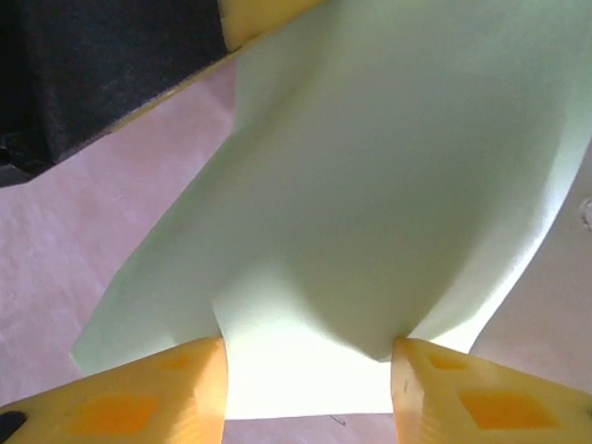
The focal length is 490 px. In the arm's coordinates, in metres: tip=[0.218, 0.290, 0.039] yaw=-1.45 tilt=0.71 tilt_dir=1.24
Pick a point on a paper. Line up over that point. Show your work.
Paper: at (385, 190)
Going straight down, the gripper lands at: (373, 318)
Gap right in the image ≈ 0.000 m
Gap up in the image ≈ 0.030 m
Image right, in the arm's axes = (cos(yaw), sin(yaw)) = (cos(-1.45), sin(-1.45)) = (0.121, -0.993)
Image up, in the arm's axes = (-sin(yaw), cos(yaw)) = (0.993, 0.121)
Move = gap right · image right + gap up · image up = 0.000 · (0.121, -0.993) + 0.030 · (0.993, 0.121) = (0.030, 0.004) m
New position = tip + move = (0.218, 0.290) + (0.030, 0.004) = (0.248, 0.294) m
Length of the move = √(0.030² + 0.004²) = 0.030 m
Already lined up (within 0.02 m)? 0.030 ≥ 0.02, so no
